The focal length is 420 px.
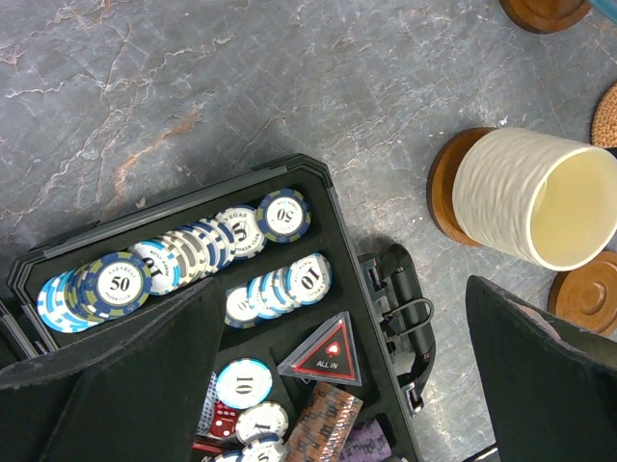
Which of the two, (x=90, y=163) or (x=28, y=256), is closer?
(x=28, y=256)

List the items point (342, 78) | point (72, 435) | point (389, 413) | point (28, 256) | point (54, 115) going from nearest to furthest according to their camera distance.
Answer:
point (72, 435) → point (28, 256) → point (54, 115) → point (342, 78) → point (389, 413)

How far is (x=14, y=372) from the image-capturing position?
0.08m

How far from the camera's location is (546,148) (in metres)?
0.27

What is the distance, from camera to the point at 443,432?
435 mm

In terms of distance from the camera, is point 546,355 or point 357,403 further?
point 357,403

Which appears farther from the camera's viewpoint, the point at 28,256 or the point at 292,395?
the point at 292,395

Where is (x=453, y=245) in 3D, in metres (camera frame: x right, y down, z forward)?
(0.138, 0.014, 0.384)

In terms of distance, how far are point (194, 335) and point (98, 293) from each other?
0.558ft

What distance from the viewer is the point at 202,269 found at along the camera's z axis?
11.47 inches

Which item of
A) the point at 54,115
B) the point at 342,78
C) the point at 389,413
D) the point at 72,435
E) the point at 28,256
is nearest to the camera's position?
the point at 72,435

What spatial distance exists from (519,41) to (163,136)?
1.017ft

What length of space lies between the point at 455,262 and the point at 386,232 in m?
0.08

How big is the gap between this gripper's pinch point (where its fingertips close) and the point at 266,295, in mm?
167

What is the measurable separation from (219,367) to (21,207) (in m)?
0.17

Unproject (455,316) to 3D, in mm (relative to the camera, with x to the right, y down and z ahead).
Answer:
(147, 85, 404)

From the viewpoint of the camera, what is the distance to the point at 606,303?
0.43 metres

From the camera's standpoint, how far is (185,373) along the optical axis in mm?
116

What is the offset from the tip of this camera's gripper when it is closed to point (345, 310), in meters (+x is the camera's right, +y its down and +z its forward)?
(0.016, 0.042, 0.171)

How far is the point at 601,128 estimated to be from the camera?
0.38 meters

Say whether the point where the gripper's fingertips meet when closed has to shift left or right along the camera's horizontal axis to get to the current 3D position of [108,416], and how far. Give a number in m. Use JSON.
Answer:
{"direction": "left", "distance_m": 0.050}

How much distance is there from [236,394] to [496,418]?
231 millimetres

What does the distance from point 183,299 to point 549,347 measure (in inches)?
3.67

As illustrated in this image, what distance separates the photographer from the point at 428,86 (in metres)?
0.34

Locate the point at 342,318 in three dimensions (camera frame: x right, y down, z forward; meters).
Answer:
(0.027, 0.067, 0.320)

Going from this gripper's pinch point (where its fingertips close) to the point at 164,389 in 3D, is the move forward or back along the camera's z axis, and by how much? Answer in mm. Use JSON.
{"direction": "back", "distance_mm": 45}

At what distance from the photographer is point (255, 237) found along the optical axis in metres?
0.30
